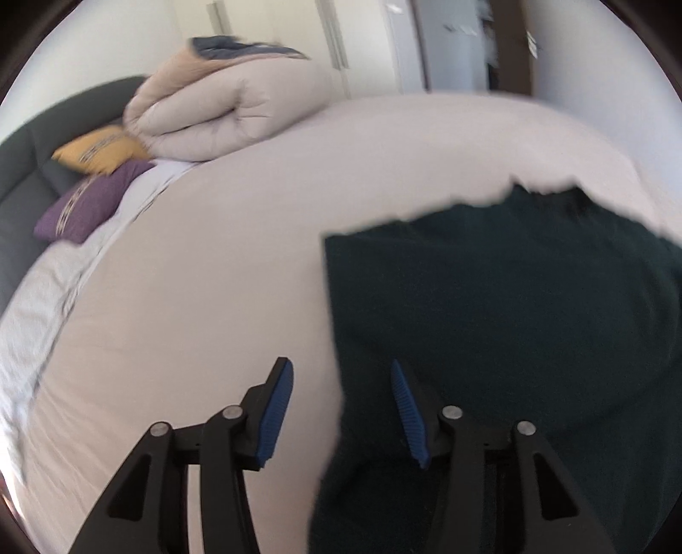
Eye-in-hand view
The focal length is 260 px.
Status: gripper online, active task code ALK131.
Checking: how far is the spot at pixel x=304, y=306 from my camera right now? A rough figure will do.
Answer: About 176 mm
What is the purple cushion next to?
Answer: The purple cushion is next to a yellow cushion, by the grey headboard.
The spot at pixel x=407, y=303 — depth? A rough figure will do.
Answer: About 138 mm
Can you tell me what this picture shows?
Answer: A two-fingered gripper is held over a bed with a dark garment spread on it, with a folded duvet and two cushions near the headboard.
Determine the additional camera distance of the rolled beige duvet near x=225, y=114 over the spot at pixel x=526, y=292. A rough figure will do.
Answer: About 494 mm
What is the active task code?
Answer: ALK131
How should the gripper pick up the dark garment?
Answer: Gently pinch an edge of the fabric.
